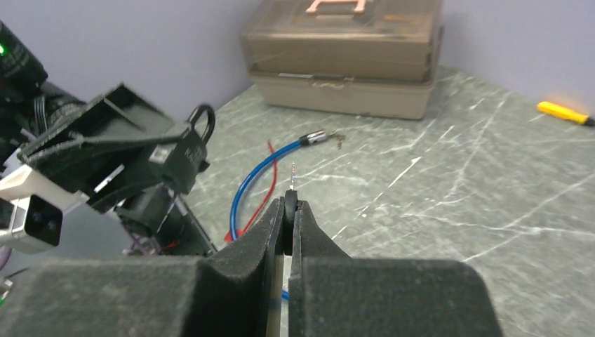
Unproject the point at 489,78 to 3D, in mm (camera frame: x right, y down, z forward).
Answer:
(434, -205, 703)

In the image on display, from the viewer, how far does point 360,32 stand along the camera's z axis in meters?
0.573

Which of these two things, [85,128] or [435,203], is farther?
[435,203]

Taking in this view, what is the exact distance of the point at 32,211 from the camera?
262mm

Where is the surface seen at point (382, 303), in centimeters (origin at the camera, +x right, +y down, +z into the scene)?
(0.8, 1.4, 3.0)

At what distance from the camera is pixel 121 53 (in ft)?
2.140

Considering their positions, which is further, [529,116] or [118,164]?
[529,116]

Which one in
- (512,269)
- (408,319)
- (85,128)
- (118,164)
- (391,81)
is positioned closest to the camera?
(408,319)

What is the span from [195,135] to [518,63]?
26.93 inches

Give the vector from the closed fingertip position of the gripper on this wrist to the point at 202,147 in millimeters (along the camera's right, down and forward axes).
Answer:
(-88, -37, 134)

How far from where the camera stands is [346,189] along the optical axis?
62.2 centimetres

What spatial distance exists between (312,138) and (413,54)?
271 mm

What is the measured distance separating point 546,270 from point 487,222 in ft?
0.342

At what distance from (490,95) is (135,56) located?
2.637 ft

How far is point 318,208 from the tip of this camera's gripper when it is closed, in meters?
0.467

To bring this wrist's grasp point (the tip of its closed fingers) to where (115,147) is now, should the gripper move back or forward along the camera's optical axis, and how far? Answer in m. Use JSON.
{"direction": "forward", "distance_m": 0.107}

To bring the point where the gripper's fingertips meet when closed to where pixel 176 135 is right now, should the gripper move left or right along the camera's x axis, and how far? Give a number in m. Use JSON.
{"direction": "left", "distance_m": 0.102}

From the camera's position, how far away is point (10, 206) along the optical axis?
25.5 centimetres

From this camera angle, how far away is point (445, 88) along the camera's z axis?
28.50 inches

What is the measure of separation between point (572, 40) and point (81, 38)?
92.0cm

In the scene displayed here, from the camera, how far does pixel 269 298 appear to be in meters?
0.061

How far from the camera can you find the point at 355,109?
71.0 centimetres

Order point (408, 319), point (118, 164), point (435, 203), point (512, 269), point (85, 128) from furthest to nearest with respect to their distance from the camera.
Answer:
point (435, 203)
point (512, 269)
point (118, 164)
point (85, 128)
point (408, 319)

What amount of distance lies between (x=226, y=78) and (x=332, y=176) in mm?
438

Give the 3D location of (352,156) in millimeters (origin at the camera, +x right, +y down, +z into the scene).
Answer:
(108, -22, 666)

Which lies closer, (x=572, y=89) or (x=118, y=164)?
(x=118, y=164)

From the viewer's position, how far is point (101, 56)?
0.633 metres
